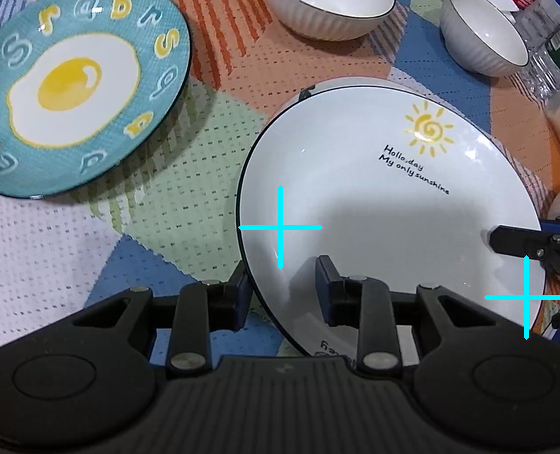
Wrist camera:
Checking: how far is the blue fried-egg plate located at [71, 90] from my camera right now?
19.7 centimeters.
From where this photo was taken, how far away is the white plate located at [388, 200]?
19.7 centimeters.
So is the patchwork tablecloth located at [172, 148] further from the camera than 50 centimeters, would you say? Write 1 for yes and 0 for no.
0
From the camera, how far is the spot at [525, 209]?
19.0 centimeters.
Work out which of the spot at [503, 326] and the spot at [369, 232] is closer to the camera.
The spot at [503, 326].
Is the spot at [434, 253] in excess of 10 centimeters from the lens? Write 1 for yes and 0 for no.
1
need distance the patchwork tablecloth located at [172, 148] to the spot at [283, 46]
13.3 centimeters.
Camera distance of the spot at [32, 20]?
18.3 centimeters.
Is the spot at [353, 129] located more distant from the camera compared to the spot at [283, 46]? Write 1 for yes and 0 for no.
0
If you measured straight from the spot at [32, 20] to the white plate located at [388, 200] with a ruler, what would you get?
33.0 centimeters.
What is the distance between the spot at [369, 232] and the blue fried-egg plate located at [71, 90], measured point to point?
23.7 centimeters.
